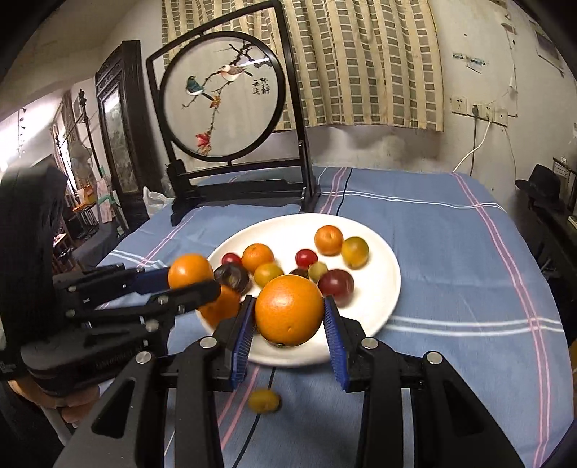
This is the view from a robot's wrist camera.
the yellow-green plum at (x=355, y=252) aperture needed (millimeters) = 39
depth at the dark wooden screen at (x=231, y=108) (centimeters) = 37.8
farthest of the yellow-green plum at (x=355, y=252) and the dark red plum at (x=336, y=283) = yellow-green plum
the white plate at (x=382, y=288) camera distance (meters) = 0.239
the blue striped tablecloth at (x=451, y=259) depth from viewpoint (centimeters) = 27.0
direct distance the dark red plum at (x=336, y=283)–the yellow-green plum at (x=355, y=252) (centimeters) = 6.8
